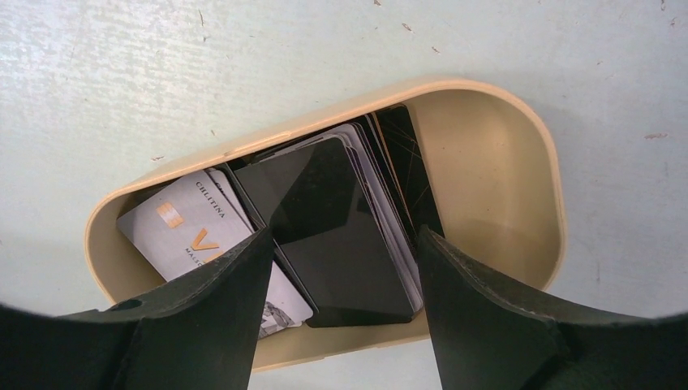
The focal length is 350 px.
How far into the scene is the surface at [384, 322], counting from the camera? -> It's roughly 162 millimeters from the lens.
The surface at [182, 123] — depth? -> The surface at [182, 123] sits about 165 millimeters away.
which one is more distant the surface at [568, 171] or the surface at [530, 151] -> The surface at [568, 171] is the farther one.
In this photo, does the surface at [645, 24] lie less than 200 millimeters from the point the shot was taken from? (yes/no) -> yes
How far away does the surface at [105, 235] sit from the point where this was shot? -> Its depth is about 149 millimeters.
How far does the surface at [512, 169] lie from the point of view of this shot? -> Estimated at 153 millimeters.
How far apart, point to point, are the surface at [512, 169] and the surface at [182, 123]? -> 152 millimeters or so.
